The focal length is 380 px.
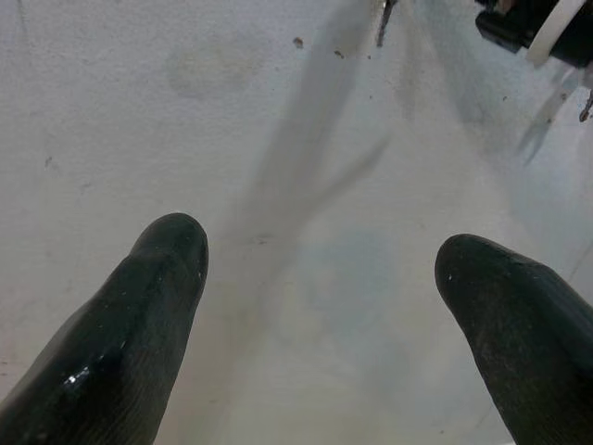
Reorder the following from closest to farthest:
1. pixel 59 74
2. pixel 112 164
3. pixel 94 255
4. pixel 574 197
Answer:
1. pixel 59 74
2. pixel 112 164
3. pixel 94 255
4. pixel 574 197

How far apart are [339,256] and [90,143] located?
0.856ft

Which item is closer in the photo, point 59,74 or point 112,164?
point 59,74

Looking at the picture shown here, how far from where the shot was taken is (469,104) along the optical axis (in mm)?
353

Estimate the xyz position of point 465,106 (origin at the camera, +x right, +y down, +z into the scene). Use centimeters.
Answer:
(15.5, -11.0, 35.2)

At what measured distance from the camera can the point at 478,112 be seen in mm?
359

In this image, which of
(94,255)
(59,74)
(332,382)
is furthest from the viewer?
(332,382)

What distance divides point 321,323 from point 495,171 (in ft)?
0.87

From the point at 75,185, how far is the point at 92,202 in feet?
0.06

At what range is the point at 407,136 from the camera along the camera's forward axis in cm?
35.6

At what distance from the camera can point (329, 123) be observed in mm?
331

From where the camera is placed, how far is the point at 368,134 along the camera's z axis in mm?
346

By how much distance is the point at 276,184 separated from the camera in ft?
1.16

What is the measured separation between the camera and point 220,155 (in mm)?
324

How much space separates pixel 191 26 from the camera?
26.8 centimetres

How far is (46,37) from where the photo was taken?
25.2 centimetres

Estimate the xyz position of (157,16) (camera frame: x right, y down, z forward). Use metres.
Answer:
(-0.099, -0.144, 0.260)

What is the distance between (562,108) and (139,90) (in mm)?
399

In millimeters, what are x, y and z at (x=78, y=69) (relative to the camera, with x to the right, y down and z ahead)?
(-158, -110, 266)

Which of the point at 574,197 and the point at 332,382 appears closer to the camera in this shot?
the point at 574,197

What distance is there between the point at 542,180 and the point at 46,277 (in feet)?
1.73

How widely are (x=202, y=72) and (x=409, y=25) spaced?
169 millimetres

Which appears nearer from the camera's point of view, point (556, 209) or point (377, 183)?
point (377, 183)
